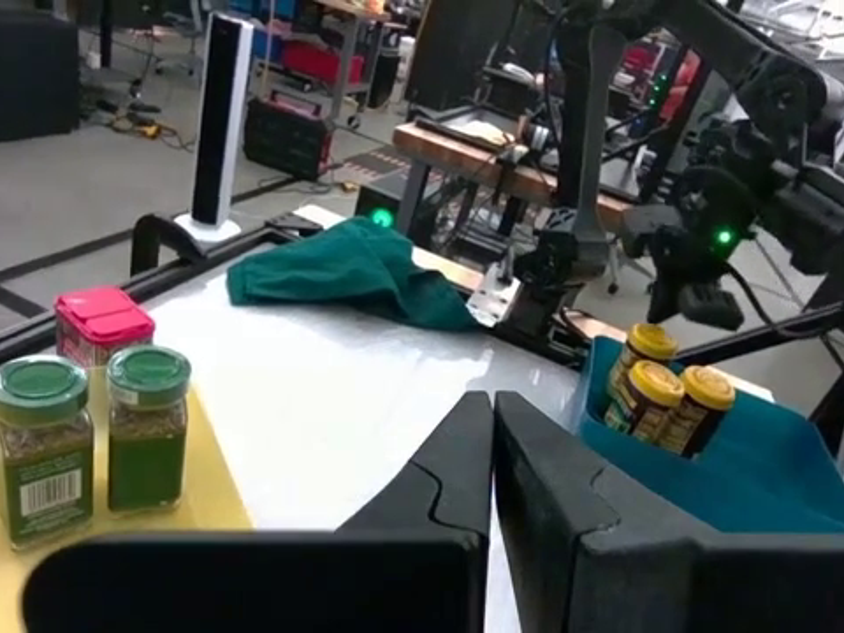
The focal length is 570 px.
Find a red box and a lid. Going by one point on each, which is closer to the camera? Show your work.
Red box: pixel (106, 324), depth ≈ 39.4 cm
Lid: pixel (39, 385), depth ≈ 29.8 cm
Depths: 29.8 < 39.4
Closer: lid
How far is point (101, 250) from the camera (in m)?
2.312
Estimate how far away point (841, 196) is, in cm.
45.4
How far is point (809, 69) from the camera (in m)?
0.446
